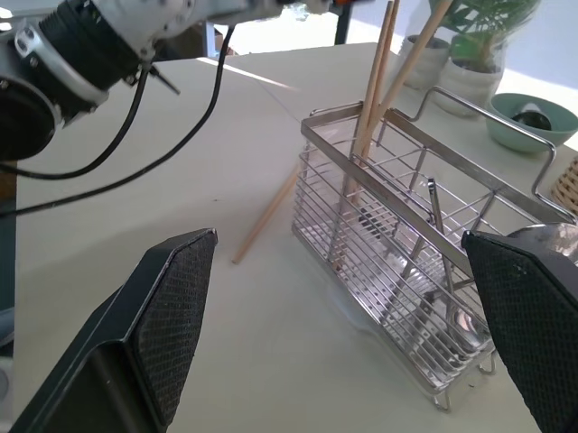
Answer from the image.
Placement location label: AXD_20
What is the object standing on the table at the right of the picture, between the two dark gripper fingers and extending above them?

A metal wire basket

Depth reading at the point at column 561, row 339 (cm)?

about 6.4 centimeters

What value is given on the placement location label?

AXD_20

distance from camera to the point at column 279, row 234 (cm)?

about 38.0 centimeters

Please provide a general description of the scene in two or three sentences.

A pale tabletop holds a metal wire basket containing wooden sticks and metal items, with another wooden stick lying on the table beside it. Dark gripper fingers extend into the lower part of the view, and part of a robot arm with black cables appears at the upper left. Potted greenery and a green bowl are visible in the background.

Could you estimate how far the point at column 435, row 204 is from the camera (cm)?

about 21.9 centimeters

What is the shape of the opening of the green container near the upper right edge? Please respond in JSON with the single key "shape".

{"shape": "round"}

